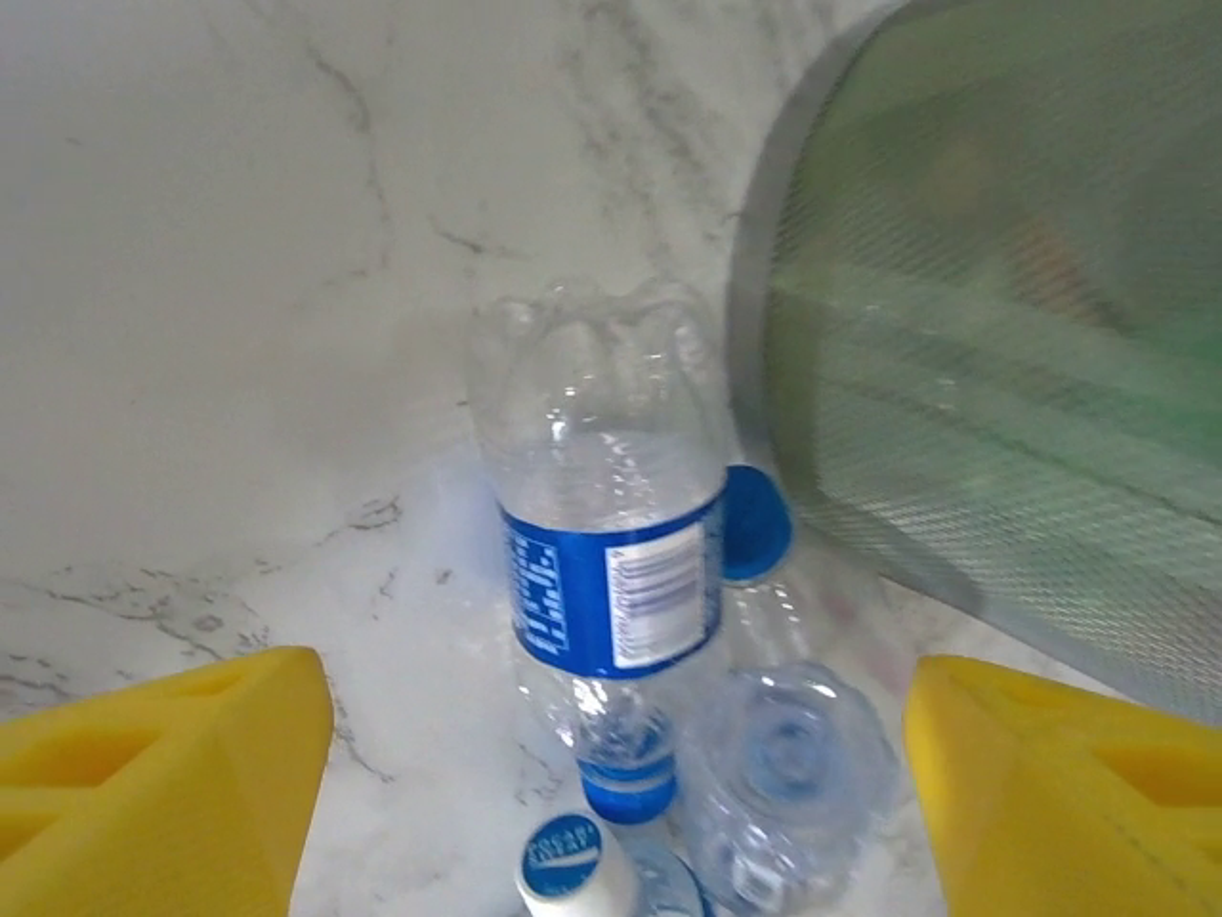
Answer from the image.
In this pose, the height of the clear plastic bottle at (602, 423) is 58 millimetres.
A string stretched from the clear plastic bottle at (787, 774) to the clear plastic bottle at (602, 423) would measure 91 millimetres.
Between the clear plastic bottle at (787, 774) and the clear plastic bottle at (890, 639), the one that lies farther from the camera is the clear plastic bottle at (890, 639).
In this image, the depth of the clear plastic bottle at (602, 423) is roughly 164 millimetres.
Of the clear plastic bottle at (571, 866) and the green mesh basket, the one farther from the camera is the clear plastic bottle.
